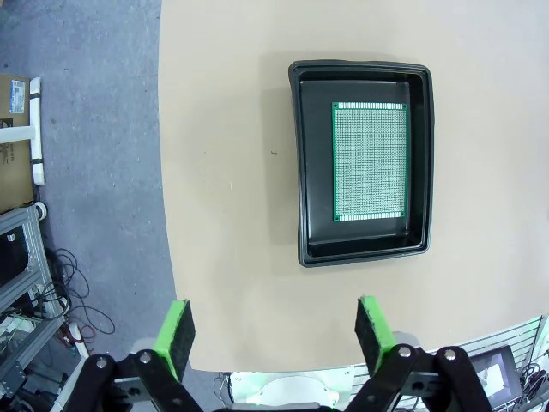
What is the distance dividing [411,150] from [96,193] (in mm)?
1238

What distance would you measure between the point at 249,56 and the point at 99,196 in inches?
44.97

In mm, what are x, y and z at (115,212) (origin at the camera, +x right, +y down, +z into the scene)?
(-669, 11, 1177)

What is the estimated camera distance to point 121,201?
3.824 feet

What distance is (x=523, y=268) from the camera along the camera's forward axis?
0.350 metres

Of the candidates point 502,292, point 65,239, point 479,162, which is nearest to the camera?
point 479,162

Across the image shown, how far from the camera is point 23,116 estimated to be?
0.970 metres

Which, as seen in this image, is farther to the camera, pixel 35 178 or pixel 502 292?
pixel 35 178

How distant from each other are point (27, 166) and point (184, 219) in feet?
4.158

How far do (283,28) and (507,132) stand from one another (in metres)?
0.292

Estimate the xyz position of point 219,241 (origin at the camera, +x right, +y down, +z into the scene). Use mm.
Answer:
(-58, 33, 315)

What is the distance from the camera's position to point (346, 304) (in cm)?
34.3

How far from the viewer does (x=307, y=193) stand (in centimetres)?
28.3

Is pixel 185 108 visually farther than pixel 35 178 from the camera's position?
No

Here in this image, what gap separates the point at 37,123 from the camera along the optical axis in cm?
102.1

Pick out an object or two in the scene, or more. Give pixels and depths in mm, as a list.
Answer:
- perforated green BCB (371, 161): 299 mm

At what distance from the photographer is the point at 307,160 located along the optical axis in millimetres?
295

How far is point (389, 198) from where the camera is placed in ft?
1.018
